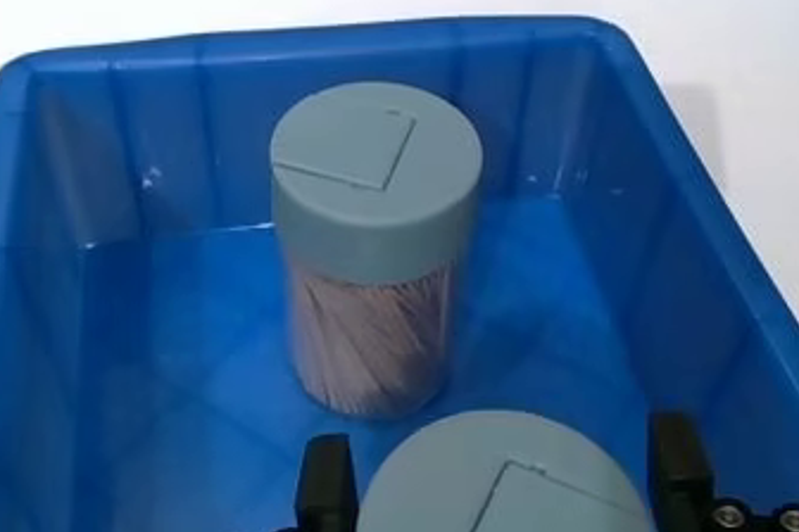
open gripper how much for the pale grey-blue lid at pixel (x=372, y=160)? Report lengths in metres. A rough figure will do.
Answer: ~0.04 m
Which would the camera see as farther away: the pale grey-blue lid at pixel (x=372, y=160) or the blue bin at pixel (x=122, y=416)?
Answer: The blue bin
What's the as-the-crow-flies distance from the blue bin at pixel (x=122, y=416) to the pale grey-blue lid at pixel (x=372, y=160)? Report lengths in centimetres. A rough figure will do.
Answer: ~10 cm
